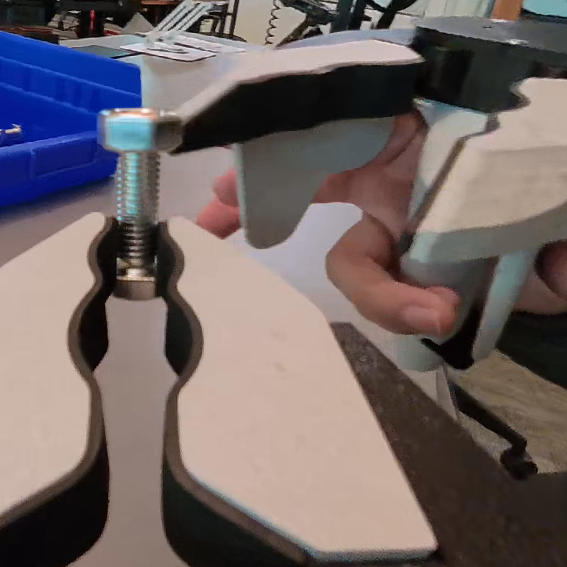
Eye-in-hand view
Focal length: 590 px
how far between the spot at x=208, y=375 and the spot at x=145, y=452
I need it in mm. They're about 181 mm apart.
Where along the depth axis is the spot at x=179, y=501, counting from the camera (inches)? It's 3 in away.
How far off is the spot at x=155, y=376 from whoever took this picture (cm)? It's about 29 cm away.
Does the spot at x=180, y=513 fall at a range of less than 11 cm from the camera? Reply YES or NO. YES
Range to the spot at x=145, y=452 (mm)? About 248 mm.
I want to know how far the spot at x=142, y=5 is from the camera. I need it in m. Estimated at 3.98 m.
